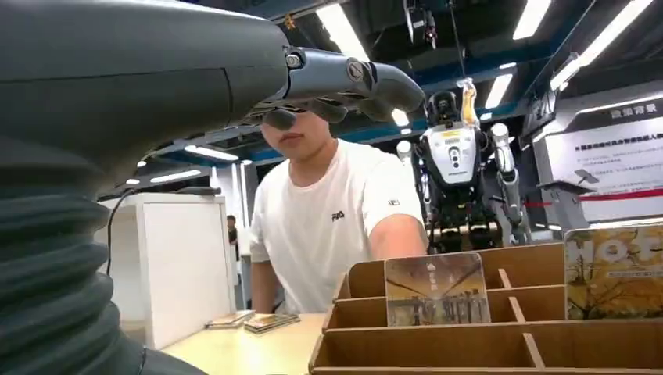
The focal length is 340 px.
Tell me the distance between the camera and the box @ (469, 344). 158mm.
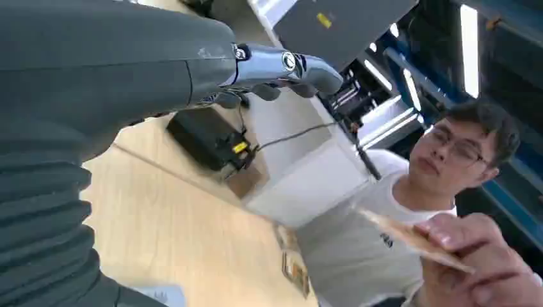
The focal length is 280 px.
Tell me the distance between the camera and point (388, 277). 651mm.
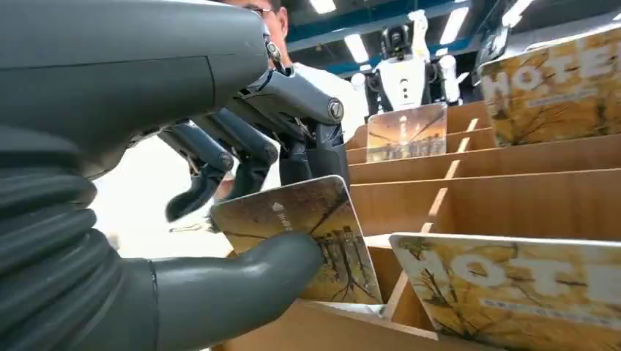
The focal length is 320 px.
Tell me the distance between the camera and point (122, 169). 599mm.
